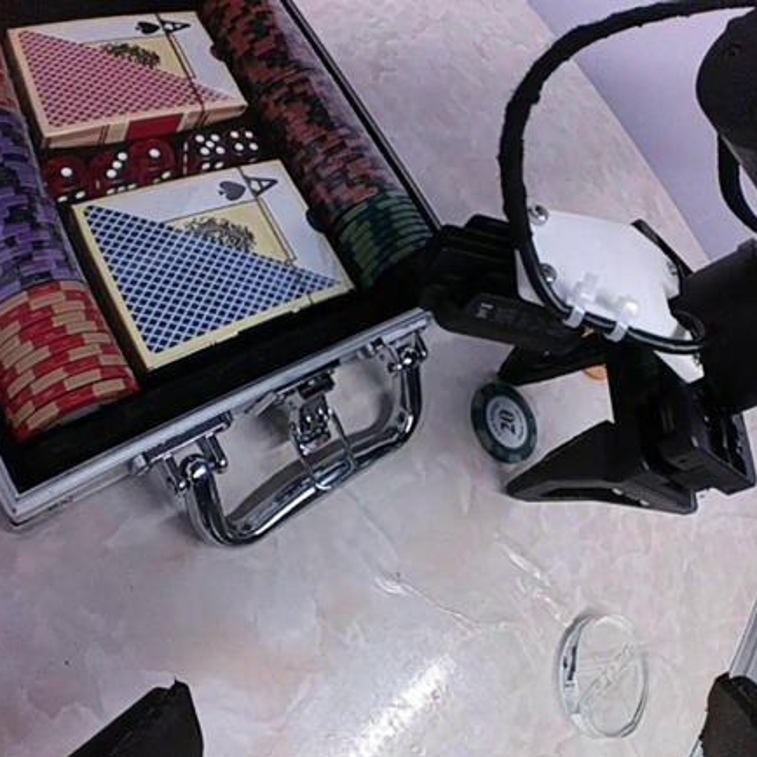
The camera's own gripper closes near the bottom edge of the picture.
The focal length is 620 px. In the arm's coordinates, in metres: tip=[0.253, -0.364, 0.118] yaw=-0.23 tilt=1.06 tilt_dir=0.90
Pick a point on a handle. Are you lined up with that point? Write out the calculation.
Handle: pixel (332, 457)
Where the gripper would land if it went straight down: (235, 707)
Error right in the picture ≈ 0.024 m
Error up in the picture ≈ 0.087 m
Picture right, in the arm's axes = (cos(yaw), sin(yaw)) = (cos(-0.23), sin(-0.23)) = (0.974, -0.228)
Picture up, in the arm's axes = (-sin(yaw), cos(yaw)) = (0.228, 0.974)
Move = error right · picture right + error up · picture up = 0.024 · (0.974, -0.228) + 0.087 · (0.228, 0.974) = (0.043, 0.079) m
Target = tip + move = (0.253, -0.364) + (0.043, 0.079) = (0.296, -0.285) m
Length of the move = √(0.043² + 0.079²) = 0.090 m
Lined up (within 0.02 m)? 0.090 ≥ 0.02, so no
